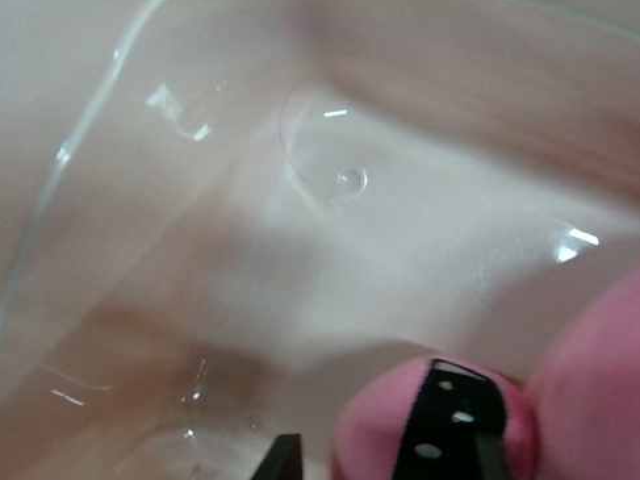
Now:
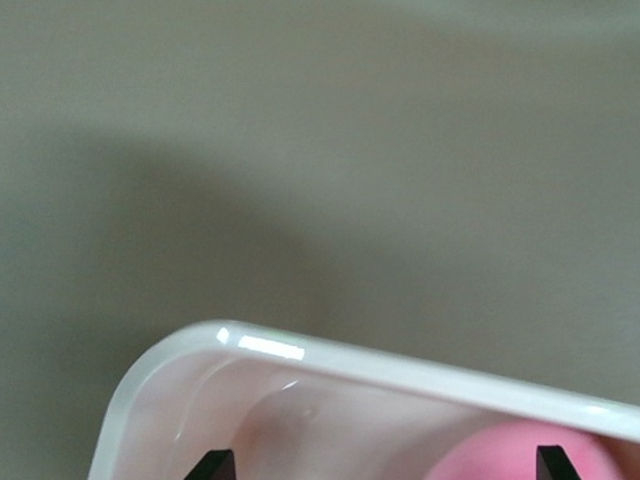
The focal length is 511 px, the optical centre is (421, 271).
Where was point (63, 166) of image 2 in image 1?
out of view
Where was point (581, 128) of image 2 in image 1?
out of view
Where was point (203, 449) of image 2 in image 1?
[155, 177]
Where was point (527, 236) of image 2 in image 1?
out of view
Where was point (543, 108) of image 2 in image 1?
out of view
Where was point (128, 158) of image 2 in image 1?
out of view
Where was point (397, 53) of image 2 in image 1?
out of view
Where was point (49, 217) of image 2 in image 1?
out of view
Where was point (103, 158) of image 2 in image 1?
out of view
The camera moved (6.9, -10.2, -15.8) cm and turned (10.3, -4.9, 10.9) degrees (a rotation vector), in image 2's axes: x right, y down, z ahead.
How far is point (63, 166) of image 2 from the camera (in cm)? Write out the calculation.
In image 1: out of view, so can't triangulate
Depth ≈ 44.4 cm
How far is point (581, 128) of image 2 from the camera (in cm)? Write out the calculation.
In image 1: out of view, so can't triangulate
Depth ≈ 39.2 cm
